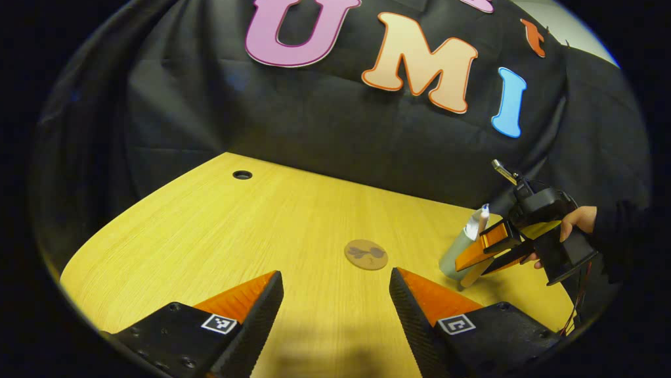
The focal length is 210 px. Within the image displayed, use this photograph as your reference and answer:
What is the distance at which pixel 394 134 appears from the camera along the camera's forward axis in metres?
0.596

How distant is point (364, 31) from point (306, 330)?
730 millimetres

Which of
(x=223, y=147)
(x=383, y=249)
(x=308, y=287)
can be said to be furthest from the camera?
(x=223, y=147)

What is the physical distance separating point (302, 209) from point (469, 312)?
42.8cm

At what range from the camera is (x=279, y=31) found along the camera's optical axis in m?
0.405

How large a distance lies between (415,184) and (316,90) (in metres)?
0.476

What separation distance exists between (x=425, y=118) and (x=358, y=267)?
51.1cm

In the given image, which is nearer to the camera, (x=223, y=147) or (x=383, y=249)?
(x=383, y=249)

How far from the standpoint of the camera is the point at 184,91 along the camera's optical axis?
1.471 ft

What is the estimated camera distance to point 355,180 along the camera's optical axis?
68.9 cm

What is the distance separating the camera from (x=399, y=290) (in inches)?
4.87

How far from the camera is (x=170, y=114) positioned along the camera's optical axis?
1.512ft

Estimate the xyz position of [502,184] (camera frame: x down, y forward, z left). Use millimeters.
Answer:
(-17, 692, -715)

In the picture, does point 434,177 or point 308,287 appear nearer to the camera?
point 308,287

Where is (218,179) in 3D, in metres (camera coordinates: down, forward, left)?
(-0.025, 0.472, 0.294)

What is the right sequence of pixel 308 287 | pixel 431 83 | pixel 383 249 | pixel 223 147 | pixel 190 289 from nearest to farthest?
pixel 190 289, pixel 308 287, pixel 383 249, pixel 431 83, pixel 223 147

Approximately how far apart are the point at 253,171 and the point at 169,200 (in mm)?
268

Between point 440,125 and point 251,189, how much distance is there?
0.589 m

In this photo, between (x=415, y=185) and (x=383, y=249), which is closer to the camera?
(x=383, y=249)

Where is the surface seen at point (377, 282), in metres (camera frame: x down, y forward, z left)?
(0.184, 0.327, -0.073)

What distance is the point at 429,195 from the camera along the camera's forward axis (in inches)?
28.56

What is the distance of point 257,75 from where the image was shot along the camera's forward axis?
48.3 cm

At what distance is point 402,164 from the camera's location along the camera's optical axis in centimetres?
65.5
